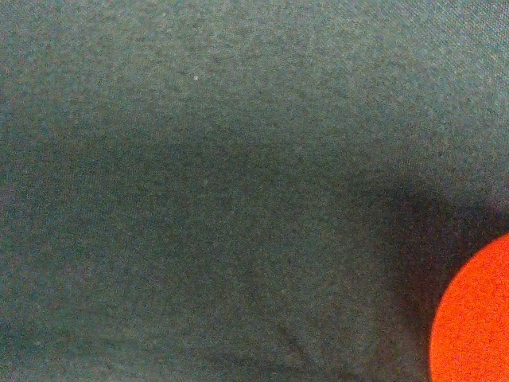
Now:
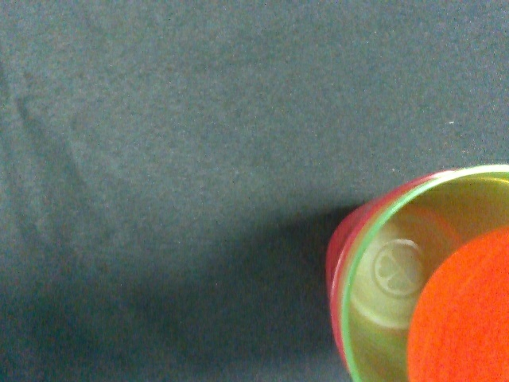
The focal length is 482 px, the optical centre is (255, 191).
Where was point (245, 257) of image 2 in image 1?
out of view
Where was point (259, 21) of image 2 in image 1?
out of view
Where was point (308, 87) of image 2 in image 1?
out of view
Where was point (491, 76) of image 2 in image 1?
out of view
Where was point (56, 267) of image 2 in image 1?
out of view
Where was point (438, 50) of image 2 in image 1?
out of view
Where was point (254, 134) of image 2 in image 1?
out of view
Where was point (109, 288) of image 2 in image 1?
out of view
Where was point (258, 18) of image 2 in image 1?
out of view
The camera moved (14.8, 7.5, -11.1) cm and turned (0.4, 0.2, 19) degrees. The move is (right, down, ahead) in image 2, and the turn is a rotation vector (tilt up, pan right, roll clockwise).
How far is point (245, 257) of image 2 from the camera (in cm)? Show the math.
Match in image 1: out of view, so can't triangulate
Depth ≈ 22.0 cm
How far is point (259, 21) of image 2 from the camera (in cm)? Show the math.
Match in image 1: out of view, so can't triangulate
Depth ≈ 22.1 cm
